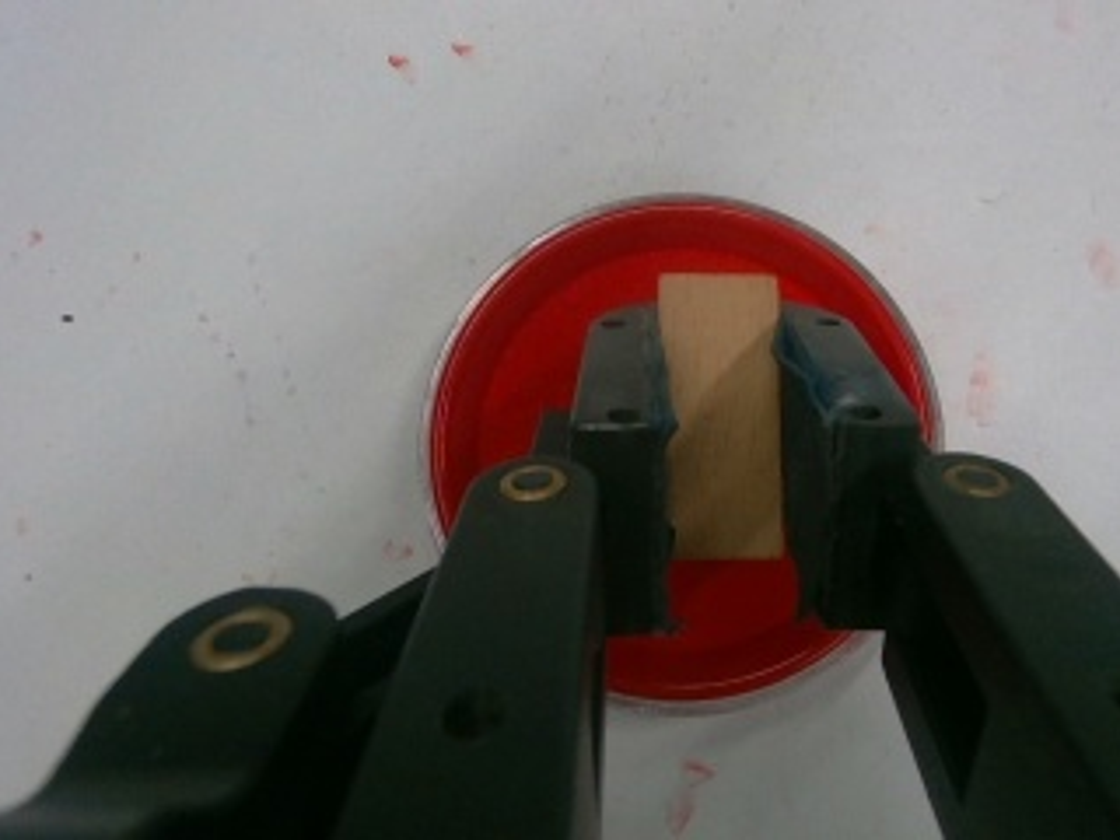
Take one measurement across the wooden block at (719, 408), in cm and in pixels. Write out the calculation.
True size ≈ 3.9 cm
Endpoints: (718, 273), (722, 557)
Size in the image = √((722 - 718)² + (557 - 273)²) = 284 px
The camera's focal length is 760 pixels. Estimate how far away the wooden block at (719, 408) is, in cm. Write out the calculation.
Depth = focal length × true size / size in the image = 760 × 3.9 / 284 = 10.4 cm
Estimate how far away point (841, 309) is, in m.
0.118
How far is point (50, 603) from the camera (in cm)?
12.5
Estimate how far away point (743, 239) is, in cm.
12.0
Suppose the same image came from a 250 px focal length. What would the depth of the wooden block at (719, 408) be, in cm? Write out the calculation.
Depth = focal length × true size / size in the image = 250 × 3.9 / 284 = 3.4 cm
